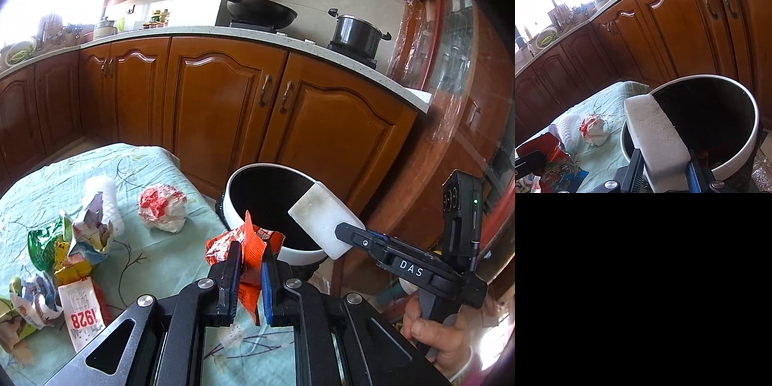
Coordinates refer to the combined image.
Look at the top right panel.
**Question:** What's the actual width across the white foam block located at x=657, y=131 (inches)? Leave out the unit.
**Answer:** 1.2

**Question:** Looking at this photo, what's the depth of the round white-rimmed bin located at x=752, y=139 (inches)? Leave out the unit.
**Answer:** 6.2

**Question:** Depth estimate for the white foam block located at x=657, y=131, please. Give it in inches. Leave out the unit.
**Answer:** 4.8

